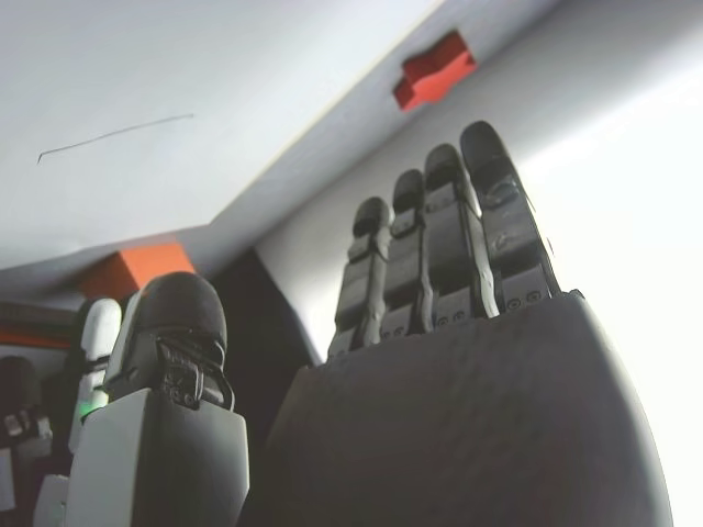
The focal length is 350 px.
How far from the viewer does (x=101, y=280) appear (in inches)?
7.70

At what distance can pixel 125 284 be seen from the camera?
0.628ft

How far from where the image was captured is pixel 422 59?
0.180 meters
